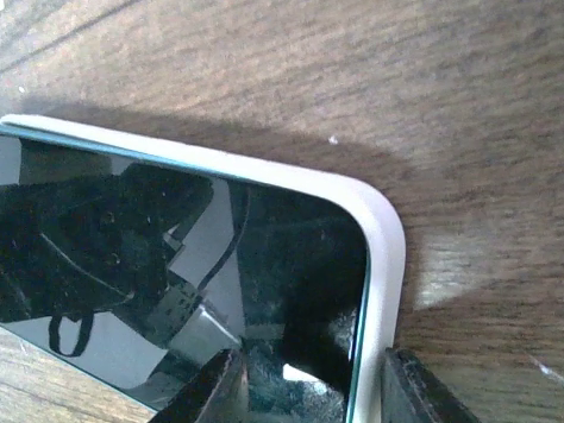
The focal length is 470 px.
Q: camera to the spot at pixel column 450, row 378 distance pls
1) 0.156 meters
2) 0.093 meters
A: 2
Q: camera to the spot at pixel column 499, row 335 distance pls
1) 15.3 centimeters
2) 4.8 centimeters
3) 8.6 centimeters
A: 3
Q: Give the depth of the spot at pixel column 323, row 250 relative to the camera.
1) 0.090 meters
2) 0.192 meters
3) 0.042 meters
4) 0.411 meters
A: 1
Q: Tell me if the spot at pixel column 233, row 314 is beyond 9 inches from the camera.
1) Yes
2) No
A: 2
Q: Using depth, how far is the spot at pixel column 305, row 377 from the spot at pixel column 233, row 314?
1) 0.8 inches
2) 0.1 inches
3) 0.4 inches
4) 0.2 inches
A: 1
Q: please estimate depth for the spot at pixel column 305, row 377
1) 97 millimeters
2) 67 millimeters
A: 1
